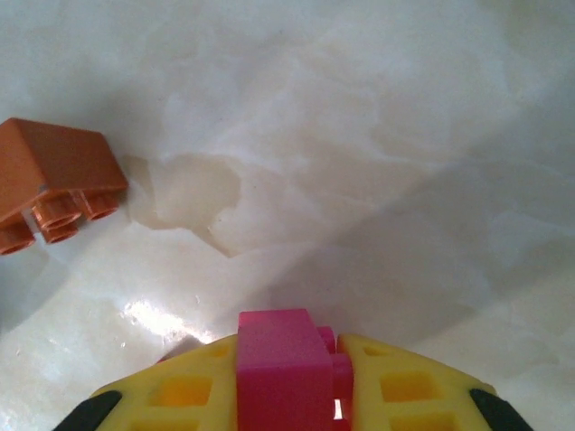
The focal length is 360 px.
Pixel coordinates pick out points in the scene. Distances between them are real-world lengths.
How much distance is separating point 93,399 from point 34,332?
84 mm

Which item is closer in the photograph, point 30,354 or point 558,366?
point 558,366

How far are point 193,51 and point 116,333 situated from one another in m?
0.094

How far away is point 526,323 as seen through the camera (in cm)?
9.5

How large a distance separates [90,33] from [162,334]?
97 mm

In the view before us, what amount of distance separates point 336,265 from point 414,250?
0.022 metres

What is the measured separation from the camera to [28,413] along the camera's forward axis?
12.6 cm

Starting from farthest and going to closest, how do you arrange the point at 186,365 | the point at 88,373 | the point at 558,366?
the point at 88,373 > the point at 558,366 > the point at 186,365

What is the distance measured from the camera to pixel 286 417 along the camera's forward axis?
2.71 inches

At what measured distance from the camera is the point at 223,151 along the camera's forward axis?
0.347 feet

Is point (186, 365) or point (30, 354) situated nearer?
point (186, 365)

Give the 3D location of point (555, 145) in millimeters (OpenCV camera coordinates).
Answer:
(69, -18, 91)

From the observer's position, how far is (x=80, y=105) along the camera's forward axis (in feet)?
0.369

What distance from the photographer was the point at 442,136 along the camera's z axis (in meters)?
0.095

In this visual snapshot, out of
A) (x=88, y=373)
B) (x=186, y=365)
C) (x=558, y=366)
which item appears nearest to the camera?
(x=186, y=365)

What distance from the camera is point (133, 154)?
0.111 metres

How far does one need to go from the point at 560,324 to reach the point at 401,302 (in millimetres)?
41

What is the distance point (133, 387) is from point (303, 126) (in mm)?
75

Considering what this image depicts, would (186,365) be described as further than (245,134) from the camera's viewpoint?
No

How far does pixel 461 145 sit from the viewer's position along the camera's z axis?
0.094 m

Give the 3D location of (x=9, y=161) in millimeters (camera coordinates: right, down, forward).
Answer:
(-64, -13, 81)

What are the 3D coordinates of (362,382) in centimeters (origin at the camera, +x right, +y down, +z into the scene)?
(1.4, 3.2, 6.7)

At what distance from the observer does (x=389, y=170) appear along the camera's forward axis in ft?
0.322
